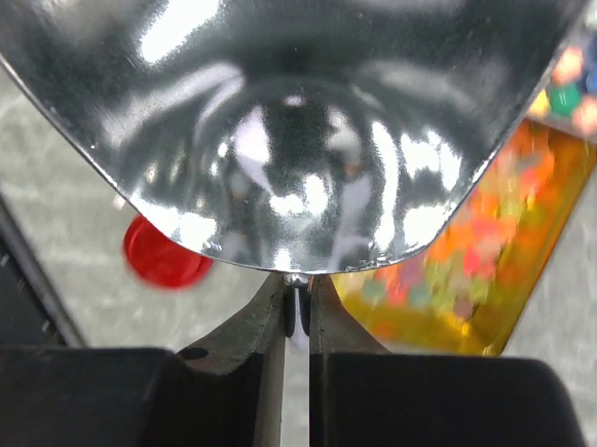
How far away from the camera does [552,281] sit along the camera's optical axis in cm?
33.2

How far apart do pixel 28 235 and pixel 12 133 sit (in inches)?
2.83

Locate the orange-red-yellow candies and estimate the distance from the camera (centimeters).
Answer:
[492, 241], 30.4 centimeters

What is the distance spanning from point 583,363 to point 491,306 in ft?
0.456

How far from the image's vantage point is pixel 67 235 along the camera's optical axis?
0.296 m

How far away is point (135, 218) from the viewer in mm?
290

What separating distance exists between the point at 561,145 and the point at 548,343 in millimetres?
188

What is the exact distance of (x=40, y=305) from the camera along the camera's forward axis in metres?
0.312

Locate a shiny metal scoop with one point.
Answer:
(287, 118)

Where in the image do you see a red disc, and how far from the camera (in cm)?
[163, 254], 29.3 cm

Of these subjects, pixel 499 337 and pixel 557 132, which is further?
pixel 499 337

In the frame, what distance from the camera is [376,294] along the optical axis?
31.3 centimetres

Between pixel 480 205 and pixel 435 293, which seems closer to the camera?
pixel 480 205

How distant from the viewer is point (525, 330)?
34.6 centimetres

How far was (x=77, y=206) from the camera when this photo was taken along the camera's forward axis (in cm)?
28.9

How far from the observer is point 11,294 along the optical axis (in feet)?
1.000

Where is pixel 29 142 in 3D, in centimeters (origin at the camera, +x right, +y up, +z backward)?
(-17.9, 5.4, -27.5)

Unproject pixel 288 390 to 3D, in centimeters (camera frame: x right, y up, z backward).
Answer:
(-0.9, -14.5, -34.9)

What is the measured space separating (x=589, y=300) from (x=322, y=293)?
0.341 metres

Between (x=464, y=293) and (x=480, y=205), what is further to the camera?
(x=464, y=293)
